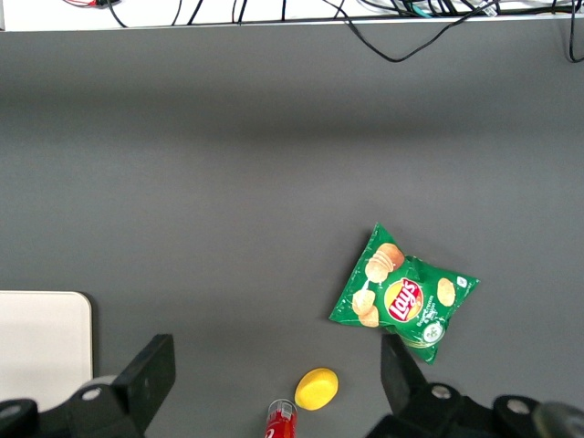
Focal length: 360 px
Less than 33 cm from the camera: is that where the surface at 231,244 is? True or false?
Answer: false
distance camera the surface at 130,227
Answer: around 63.7 cm
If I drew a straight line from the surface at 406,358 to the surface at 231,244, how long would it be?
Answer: around 53.7 cm
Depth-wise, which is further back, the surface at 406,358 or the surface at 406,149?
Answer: the surface at 406,149
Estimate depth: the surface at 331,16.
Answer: around 62.8 cm
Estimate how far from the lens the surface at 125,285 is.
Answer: around 64.2 cm
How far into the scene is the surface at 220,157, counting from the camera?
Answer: around 63.2 cm
